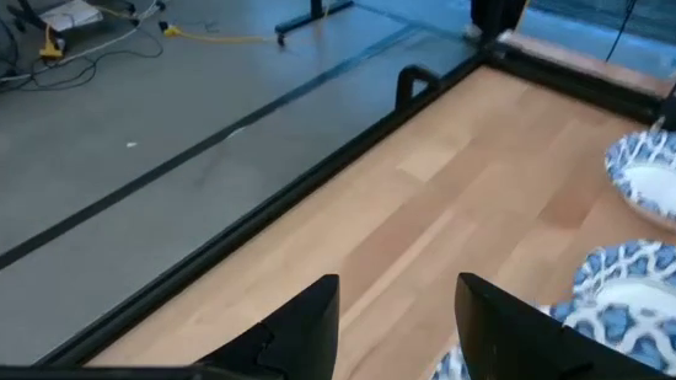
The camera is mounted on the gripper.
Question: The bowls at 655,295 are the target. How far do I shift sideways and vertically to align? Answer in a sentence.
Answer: 28.9 centimetres right and 15.0 centimetres down should do it.

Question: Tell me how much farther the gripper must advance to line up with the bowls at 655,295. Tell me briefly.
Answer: 26.1 centimetres forward.

